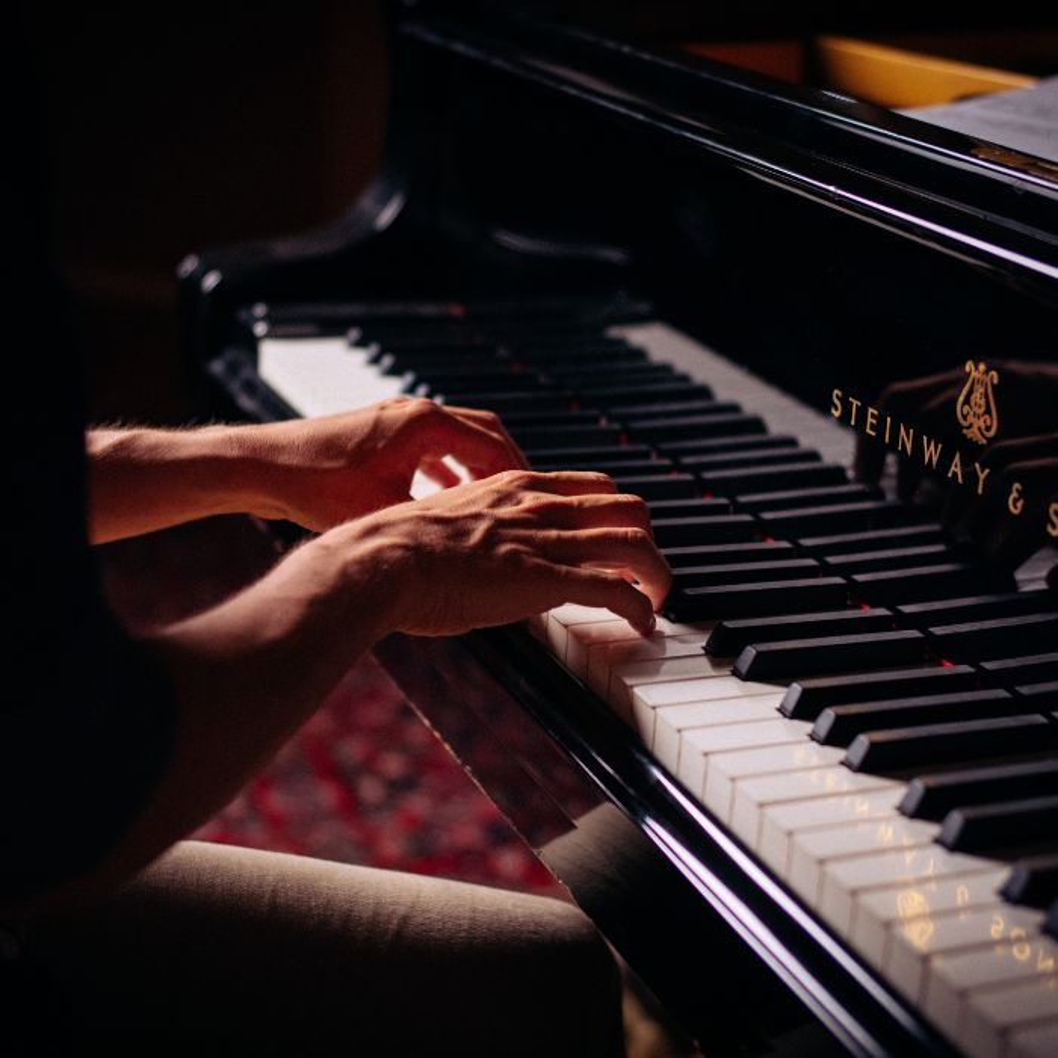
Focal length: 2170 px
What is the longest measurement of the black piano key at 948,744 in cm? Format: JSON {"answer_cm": 8.5}
